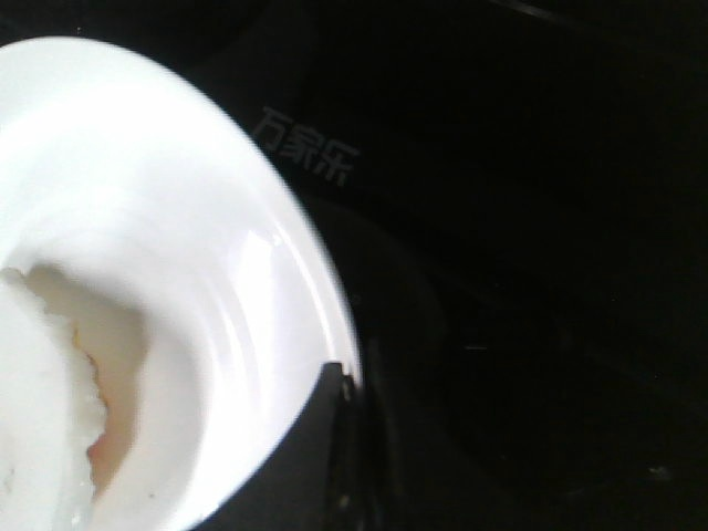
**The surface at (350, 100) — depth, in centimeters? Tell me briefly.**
Looking through the camera, the surface at (350, 100) is about 20.1 cm away.

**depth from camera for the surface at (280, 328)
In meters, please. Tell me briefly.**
The camera is separated from the surface at (280, 328) by 0.123 m.

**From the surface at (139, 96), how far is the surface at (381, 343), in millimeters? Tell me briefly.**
The surface at (139, 96) and the surface at (381, 343) are 101 mm apart.

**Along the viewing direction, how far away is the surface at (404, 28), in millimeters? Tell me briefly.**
The surface at (404, 28) has a depth from the camera of 199 mm.

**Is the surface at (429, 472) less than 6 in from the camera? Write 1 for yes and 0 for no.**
1

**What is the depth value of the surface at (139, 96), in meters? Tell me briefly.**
From the viewpoint of this photo, the surface at (139, 96) is 0.128 m away.

